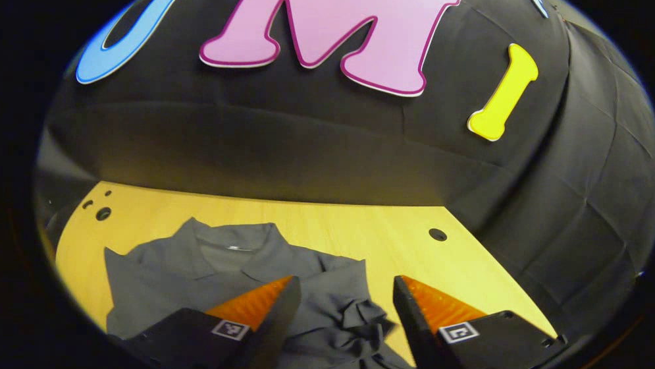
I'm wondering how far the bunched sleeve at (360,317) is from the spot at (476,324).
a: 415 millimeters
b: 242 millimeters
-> b
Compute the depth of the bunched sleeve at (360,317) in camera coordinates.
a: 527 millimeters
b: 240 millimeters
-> b
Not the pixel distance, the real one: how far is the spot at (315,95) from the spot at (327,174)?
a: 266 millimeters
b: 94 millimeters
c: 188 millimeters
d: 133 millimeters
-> c
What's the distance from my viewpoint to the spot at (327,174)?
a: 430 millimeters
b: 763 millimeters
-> a
